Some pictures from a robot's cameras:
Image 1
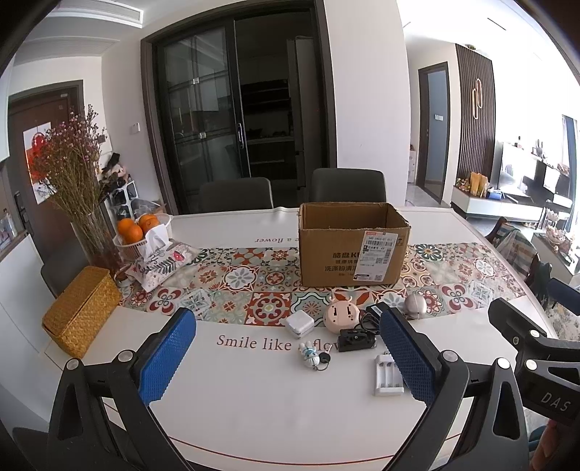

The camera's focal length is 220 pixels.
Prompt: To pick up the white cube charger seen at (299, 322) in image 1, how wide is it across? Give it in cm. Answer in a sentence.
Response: I'd say 5 centimetres.

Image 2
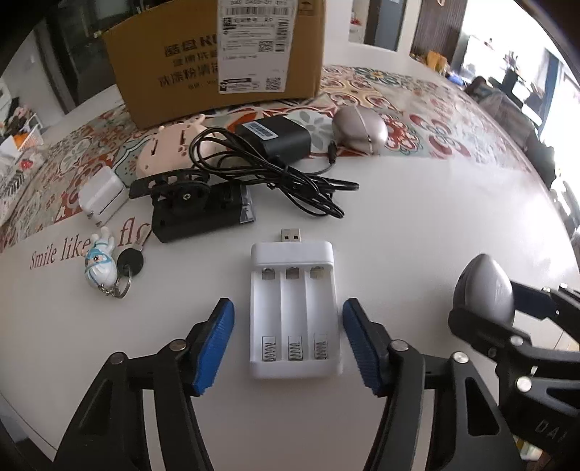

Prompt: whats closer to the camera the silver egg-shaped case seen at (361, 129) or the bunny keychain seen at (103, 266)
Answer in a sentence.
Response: The bunny keychain is the nearer one.

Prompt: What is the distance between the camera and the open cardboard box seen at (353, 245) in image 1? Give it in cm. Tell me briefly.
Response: About 44 centimetres from the camera.

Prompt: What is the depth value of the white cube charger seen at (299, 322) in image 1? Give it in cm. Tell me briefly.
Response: Roughly 40 centimetres from the viewpoint.

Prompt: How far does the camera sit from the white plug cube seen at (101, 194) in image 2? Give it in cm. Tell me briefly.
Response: Maybe 13 centimetres.

